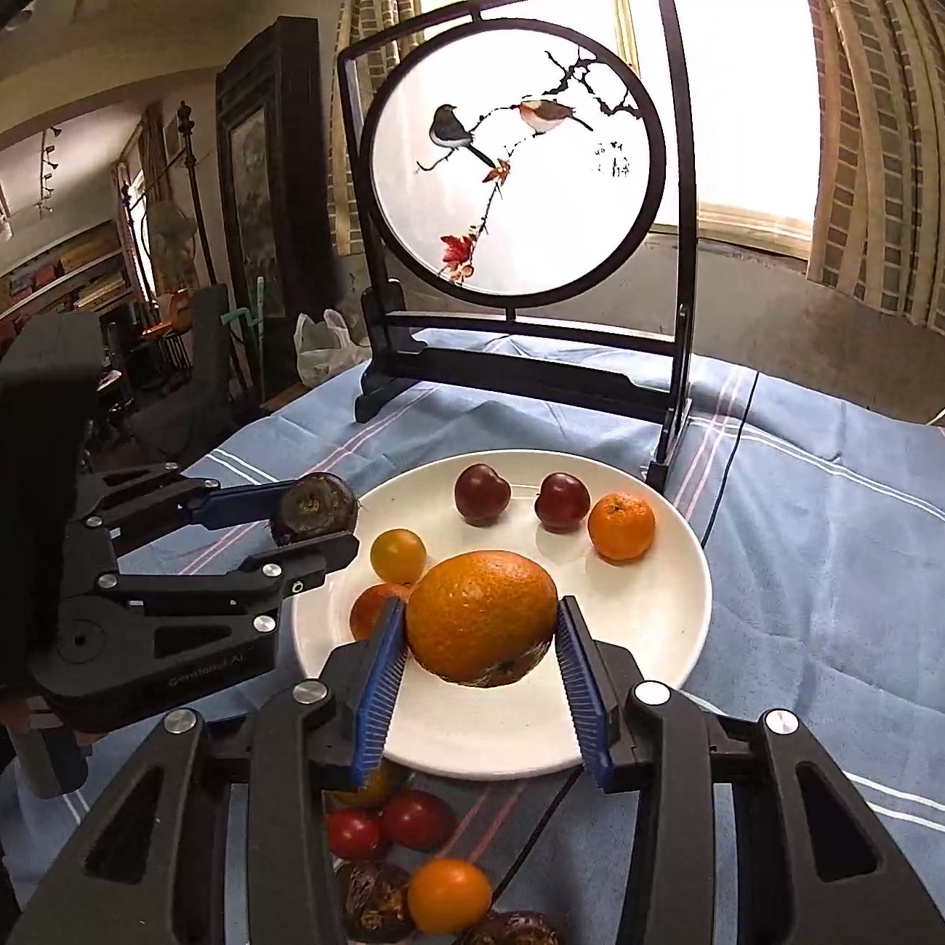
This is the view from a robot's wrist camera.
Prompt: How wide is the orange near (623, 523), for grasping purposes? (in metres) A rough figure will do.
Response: 0.04

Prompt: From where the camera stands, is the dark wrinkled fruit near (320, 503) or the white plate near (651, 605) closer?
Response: dark wrinkled fruit

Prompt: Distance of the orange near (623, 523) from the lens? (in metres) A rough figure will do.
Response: 0.28

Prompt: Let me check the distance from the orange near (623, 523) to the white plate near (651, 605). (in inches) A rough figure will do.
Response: 2

